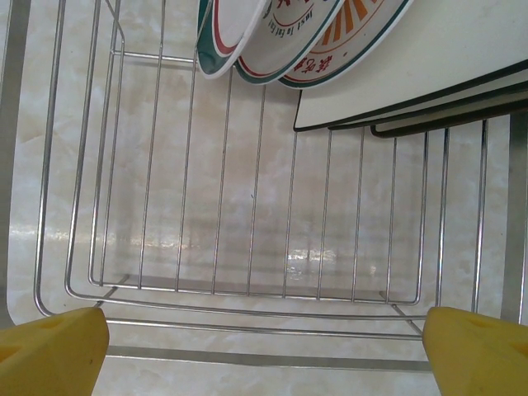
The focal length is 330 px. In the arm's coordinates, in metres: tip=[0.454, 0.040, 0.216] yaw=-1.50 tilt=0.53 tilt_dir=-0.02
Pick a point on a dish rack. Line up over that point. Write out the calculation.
Dish rack: pixel (247, 294)
Spot straight below the gripper: (252, 257)
Error right in the picture ≈ -0.005 m
Error up in the picture ≈ -0.033 m
Picture right, in the arm's axes = (cos(yaw), sin(yaw)) = (cos(-1.50), sin(-1.50)) = (0.071, -0.997)
Picture up, in the arm's axes = (-sin(yaw), cos(yaw)) = (0.997, 0.071)
Move = error right × picture right + error up × picture up = -0.005 × (0.071, -0.997) + (-0.033) × (0.997, 0.071) = (-0.033, 0.003) m
New position = tip + move = (0.454, 0.040) + (-0.033, 0.003) = (0.421, 0.043) m
Distance to move = √((-0.033)² + 0.003²) = 0.033 m
Lined up before moving (within 0.02 m)? 0.033 ≥ 0.02, so no
